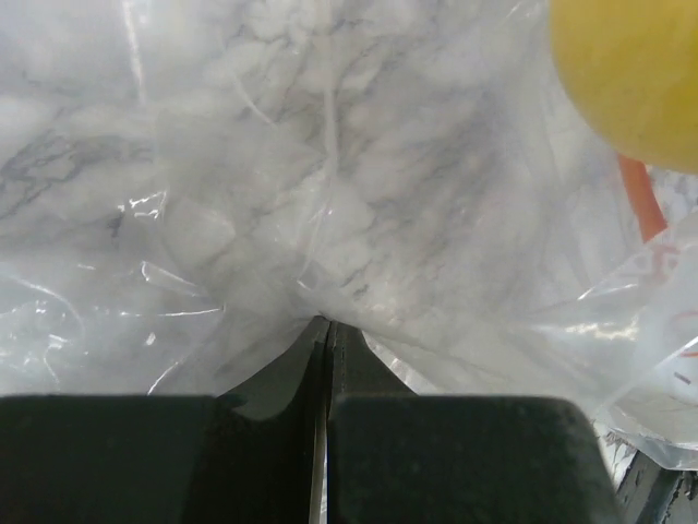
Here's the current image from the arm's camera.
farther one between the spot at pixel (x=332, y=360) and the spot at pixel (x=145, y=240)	spot at pixel (x=145, y=240)
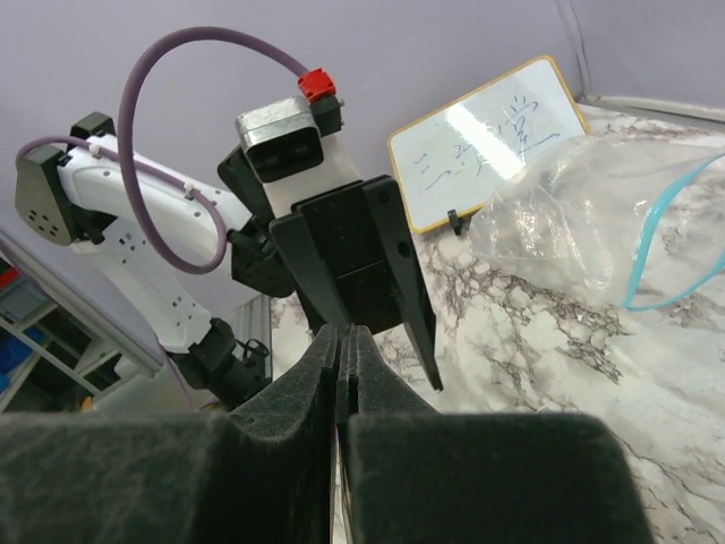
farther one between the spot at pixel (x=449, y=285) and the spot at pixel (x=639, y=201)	spot at pixel (x=449, y=285)
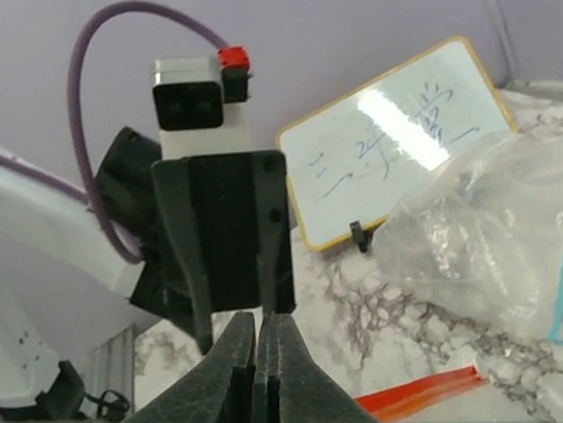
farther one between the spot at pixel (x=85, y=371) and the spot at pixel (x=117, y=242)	spot at pixel (x=85, y=371)
